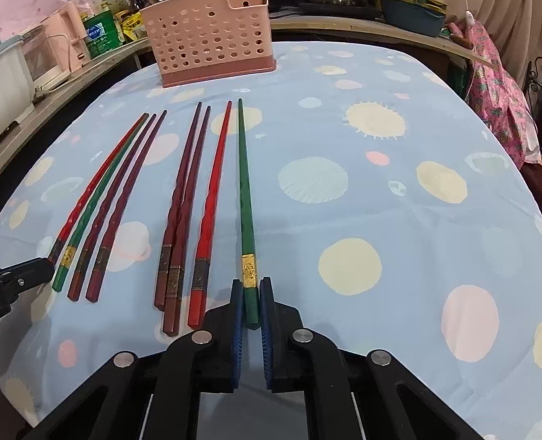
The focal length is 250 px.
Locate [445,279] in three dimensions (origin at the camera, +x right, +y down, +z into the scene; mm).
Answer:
(101, 33, 117)

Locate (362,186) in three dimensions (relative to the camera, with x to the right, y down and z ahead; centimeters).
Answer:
(6.3, -2.3, 16.6)

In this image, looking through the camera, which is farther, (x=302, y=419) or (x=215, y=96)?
(x=215, y=96)

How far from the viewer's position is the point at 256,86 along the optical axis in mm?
285

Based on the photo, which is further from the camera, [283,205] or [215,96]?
[215,96]

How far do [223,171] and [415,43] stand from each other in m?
0.747

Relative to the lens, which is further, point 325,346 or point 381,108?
point 381,108

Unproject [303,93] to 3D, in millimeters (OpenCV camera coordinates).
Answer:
(39, -144, 262)

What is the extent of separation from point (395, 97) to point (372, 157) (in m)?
0.134

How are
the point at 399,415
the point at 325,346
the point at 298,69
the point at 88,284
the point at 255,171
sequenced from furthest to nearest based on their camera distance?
the point at 298,69, the point at 255,171, the point at 88,284, the point at 325,346, the point at 399,415

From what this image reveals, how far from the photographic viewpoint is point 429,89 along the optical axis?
270 millimetres

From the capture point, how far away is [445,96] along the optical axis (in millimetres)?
259

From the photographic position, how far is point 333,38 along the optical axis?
555mm

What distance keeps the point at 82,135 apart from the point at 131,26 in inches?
33.26

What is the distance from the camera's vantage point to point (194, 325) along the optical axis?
0.379ft

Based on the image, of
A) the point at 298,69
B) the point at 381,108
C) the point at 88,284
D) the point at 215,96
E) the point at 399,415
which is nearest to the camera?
the point at 399,415

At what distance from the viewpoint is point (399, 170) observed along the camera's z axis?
0.568 ft

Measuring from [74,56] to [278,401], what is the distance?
927mm

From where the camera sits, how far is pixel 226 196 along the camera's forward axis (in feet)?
0.566

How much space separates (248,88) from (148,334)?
0.937 ft

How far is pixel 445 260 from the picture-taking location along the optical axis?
0.408 feet

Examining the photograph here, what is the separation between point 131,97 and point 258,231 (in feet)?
1.227

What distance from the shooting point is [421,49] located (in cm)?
55.0
